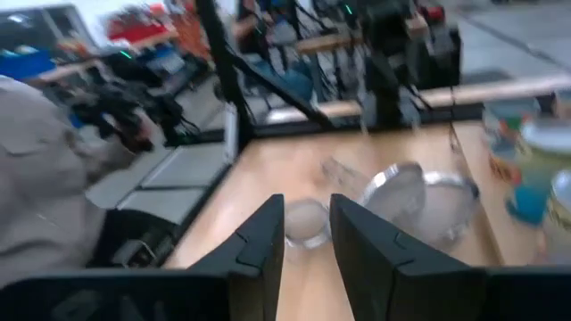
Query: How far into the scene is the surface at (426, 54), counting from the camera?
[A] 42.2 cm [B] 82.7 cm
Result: [A] 42.2 cm
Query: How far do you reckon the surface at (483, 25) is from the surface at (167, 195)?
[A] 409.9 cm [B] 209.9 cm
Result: [A] 409.9 cm
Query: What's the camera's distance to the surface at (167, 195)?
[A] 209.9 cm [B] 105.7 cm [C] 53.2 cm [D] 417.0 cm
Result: [A] 209.9 cm
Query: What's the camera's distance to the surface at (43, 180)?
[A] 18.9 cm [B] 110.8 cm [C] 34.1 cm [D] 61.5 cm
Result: [D] 61.5 cm
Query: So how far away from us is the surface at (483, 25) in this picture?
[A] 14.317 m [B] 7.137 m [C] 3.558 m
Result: [C] 3.558 m
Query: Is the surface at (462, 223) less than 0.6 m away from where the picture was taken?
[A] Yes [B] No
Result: [A] Yes
